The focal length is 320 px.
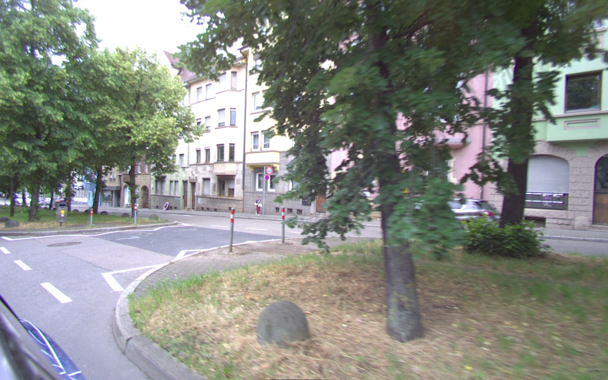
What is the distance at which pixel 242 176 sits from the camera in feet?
92.9

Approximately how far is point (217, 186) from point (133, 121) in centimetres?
1365

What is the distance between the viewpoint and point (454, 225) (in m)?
2.43

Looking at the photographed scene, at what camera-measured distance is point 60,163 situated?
15.2 meters

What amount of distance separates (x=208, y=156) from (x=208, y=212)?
5647 mm

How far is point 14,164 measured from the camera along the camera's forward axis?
42.9 feet

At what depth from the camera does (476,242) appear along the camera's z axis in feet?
21.9

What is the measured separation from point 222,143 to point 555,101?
27.9m

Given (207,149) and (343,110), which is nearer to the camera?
(343,110)

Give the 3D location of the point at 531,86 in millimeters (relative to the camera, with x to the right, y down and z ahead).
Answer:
(2413, -1033, 3280)

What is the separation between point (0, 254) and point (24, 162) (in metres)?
6.52

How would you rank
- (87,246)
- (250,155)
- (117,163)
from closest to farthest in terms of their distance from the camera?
1. (87,246)
2. (117,163)
3. (250,155)

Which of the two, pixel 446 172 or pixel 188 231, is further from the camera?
pixel 188 231

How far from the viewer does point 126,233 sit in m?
13.6

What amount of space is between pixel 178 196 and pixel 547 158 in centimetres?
3305

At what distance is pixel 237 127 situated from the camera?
28.9m

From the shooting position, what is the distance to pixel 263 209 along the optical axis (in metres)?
23.5

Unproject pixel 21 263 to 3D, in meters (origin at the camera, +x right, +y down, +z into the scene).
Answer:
(-6.55, 1.71, 7.44)

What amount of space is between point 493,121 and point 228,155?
20843mm

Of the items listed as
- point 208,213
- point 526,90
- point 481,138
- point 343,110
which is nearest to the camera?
point 343,110

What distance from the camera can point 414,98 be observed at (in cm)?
274

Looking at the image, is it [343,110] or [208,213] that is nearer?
[343,110]

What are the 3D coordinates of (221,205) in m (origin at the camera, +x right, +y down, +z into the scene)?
(-7.49, 1.56, 30.40)
